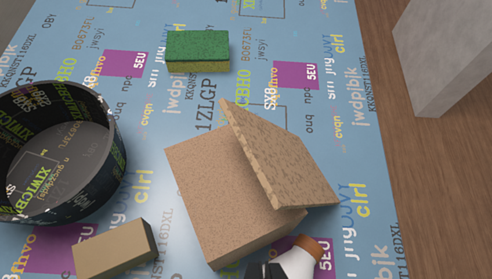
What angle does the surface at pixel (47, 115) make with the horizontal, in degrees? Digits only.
81
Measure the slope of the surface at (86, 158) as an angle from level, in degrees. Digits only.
0
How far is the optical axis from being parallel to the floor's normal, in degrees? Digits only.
29
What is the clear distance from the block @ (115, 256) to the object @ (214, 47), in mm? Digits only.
219
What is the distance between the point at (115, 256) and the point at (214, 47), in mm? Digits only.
291
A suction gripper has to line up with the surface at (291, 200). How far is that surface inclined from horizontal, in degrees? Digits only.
54
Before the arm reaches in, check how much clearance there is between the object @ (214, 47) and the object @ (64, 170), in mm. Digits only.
110
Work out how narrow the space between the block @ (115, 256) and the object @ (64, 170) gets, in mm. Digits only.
31
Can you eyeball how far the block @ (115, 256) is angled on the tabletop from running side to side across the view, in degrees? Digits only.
25
